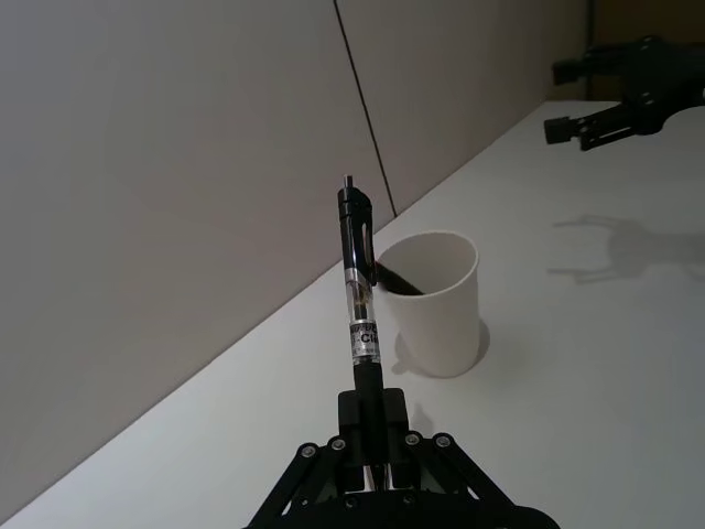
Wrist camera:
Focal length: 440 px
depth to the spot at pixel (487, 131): 30.4 in
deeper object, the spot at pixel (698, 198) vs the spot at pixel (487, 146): the spot at pixel (487, 146)
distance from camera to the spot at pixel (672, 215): 19.3 in
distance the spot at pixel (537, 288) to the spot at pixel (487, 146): 15.6 in
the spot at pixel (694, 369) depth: 13.5 in
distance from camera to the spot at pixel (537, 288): 18.3 in
